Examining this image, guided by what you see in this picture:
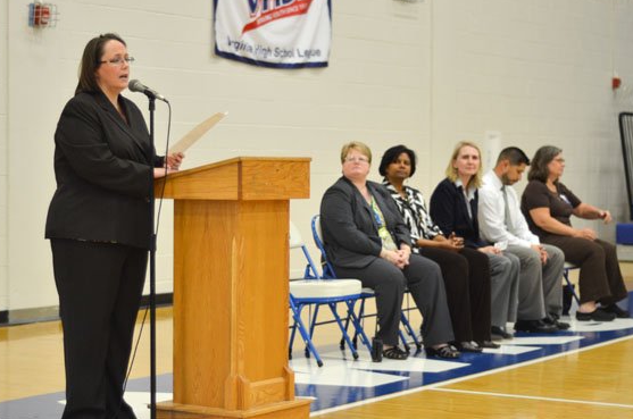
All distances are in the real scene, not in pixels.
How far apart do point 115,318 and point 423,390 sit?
6.24 ft

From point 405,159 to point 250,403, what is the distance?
3788 millimetres

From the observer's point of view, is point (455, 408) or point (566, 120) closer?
point (455, 408)

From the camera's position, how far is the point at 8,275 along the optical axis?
11318 mm

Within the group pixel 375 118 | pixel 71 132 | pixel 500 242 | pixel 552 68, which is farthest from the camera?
pixel 552 68

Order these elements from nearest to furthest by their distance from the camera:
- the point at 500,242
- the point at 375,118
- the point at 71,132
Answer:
the point at 71,132 → the point at 500,242 → the point at 375,118

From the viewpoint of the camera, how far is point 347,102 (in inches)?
599

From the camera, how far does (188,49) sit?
13.0 meters

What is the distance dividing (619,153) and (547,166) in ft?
33.0

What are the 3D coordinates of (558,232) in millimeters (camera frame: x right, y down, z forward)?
(1642, 154, 11922)

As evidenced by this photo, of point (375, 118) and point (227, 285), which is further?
point (375, 118)

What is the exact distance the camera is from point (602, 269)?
11734 mm

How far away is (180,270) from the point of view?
6.53m

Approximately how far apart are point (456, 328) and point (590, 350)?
0.82m

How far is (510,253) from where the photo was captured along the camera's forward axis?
1069 centimetres

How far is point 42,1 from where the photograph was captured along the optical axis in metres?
11.4

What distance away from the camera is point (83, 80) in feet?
21.2

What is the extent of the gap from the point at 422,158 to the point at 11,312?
244 inches

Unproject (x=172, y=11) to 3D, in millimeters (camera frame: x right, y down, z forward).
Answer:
(-1055, -1445, 12812)

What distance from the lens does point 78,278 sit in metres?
6.33

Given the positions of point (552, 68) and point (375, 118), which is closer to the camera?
point (375, 118)

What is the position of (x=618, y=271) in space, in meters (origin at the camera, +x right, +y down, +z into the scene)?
(2.09, 0.43, 12.17)

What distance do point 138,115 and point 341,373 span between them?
2.44 metres
